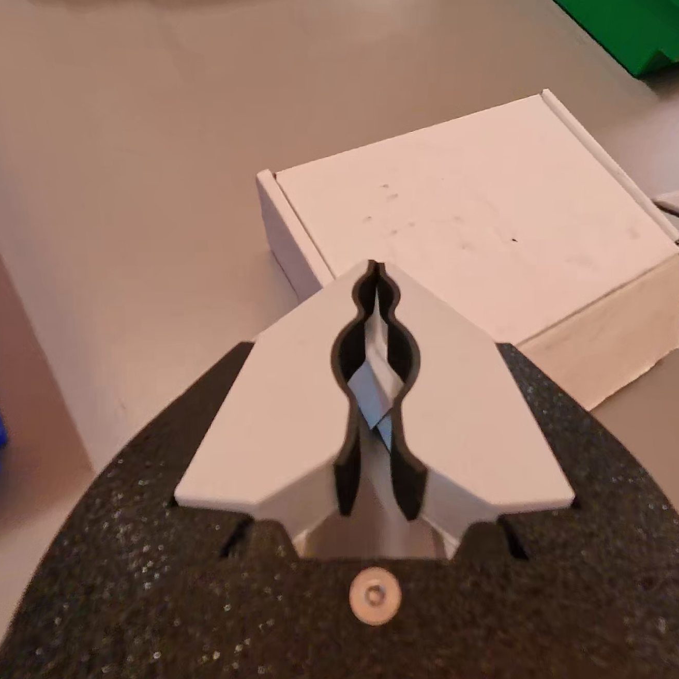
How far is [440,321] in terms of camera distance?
0.336 ft

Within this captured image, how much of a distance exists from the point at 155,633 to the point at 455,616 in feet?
0.111

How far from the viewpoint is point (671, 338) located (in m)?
0.185

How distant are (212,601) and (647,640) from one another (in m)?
0.050

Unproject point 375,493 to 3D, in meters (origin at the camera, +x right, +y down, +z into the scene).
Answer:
(0.016, 0.062, 0.175)

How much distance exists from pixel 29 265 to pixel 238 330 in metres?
0.095

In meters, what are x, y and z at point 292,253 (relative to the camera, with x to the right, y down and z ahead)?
(-0.018, -0.035, 0.168)

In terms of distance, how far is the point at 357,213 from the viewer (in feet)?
0.518

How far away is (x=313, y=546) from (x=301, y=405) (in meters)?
0.106

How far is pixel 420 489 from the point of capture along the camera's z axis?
0.072 m

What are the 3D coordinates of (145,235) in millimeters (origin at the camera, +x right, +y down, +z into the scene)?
(-93, -51, 208)

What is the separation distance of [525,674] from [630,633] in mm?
14

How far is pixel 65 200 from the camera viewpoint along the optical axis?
0.689ft

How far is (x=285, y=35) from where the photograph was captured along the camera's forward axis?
0.892 ft

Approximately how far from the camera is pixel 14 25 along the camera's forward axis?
24.8cm

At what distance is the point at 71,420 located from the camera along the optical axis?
0.176 meters

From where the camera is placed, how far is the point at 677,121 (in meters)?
0.284
